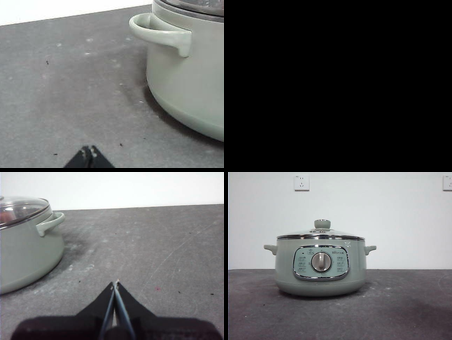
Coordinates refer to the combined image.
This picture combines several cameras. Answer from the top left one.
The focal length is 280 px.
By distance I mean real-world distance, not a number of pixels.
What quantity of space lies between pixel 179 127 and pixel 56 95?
177 millimetres

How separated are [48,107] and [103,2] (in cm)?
47.1

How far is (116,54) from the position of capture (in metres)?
0.515

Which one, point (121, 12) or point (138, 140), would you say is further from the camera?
point (121, 12)

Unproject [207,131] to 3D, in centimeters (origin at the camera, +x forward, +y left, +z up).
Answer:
(28.2, -9.3, -4.7)

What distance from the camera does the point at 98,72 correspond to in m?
0.458

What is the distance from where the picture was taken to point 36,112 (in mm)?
364

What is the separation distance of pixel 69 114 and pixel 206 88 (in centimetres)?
17.3

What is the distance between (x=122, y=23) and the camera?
2.175ft

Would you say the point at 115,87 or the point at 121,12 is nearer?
the point at 115,87

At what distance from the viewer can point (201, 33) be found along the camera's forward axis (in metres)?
0.245

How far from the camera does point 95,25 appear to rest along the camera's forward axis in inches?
26.25

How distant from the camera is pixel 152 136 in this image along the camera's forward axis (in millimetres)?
315

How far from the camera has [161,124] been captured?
0.331m

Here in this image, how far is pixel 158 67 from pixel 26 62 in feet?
0.930

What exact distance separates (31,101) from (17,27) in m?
0.362

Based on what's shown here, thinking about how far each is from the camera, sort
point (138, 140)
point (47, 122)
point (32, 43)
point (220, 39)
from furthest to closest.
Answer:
point (32, 43) > point (47, 122) > point (138, 140) > point (220, 39)

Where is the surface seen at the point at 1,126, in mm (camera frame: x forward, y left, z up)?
(341, 139, -53)

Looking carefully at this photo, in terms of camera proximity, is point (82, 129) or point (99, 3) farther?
point (99, 3)

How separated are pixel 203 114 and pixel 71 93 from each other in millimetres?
195

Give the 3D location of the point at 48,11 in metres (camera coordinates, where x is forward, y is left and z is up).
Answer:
(0.731, 0.166, 0.190)

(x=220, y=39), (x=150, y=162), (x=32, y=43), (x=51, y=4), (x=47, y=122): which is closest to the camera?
(x=220, y=39)

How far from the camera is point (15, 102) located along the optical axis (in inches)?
15.24
